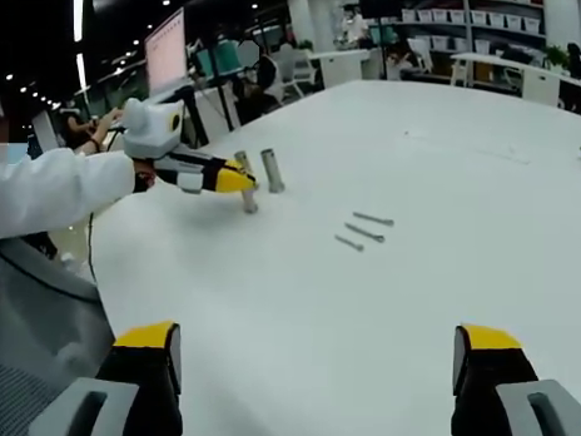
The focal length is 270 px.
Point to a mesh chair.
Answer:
(26, 320)

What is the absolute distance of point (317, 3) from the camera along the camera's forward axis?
4495mm

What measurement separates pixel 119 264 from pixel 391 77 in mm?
4282

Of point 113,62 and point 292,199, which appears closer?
point 292,199

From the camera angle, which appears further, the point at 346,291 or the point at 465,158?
the point at 465,158

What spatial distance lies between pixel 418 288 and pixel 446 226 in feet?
0.31

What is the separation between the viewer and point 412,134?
475 mm

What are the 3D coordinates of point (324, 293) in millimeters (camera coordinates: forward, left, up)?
(235, -31, -69)

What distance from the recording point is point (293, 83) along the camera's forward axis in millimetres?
2373

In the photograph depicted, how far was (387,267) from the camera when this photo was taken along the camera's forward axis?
24.1cm

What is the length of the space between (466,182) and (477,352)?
0.32 m

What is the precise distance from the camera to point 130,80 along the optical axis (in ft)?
13.19

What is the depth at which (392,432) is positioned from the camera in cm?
12.3

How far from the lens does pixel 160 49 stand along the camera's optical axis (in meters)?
0.69

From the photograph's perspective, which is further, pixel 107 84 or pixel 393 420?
pixel 107 84

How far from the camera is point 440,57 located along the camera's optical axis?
366.7cm

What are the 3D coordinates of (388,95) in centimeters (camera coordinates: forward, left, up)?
(76.6, -31.9, 40.0)

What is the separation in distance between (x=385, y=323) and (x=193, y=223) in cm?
30.2
